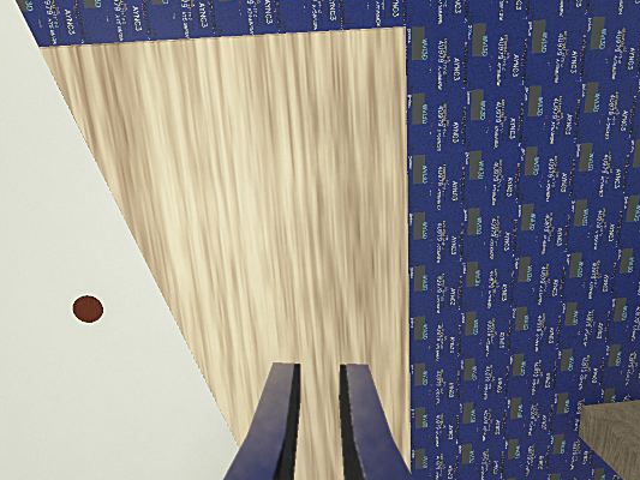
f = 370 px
- additional distance the spot at (x=466, y=347) beyond the spot at (x=100, y=99): 841 mm
- additional distance the spot at (x=423, y=186) beyond the coin seen at (x=88, y=309): 693 mm
- additional distance the spot at (x=608, y=207) beyond the spot at (x=237, y=153): 759 mm
- line length the coin seen at (x=88, y=309) to the spot at (x=423, y=186): 852 mm
